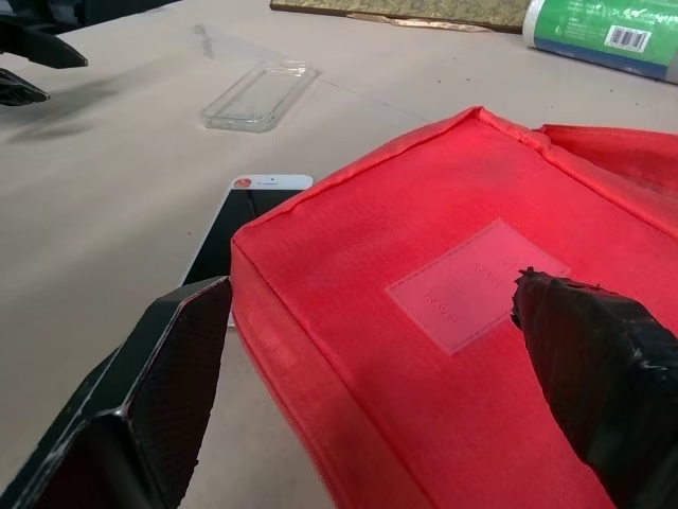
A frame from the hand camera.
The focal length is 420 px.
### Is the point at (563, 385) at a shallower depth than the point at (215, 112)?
yep

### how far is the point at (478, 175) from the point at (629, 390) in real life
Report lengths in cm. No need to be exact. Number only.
16

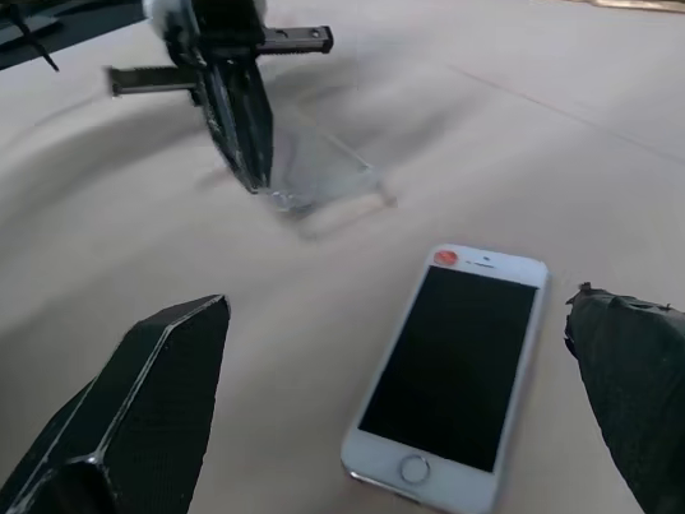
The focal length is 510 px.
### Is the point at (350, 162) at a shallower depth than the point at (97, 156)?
yep

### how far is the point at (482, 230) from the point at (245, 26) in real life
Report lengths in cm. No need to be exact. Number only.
16

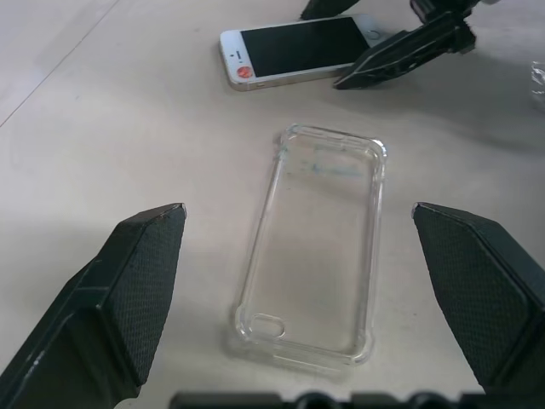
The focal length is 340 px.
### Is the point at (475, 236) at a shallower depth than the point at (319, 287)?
yep

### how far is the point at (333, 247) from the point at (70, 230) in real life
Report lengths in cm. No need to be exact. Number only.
13

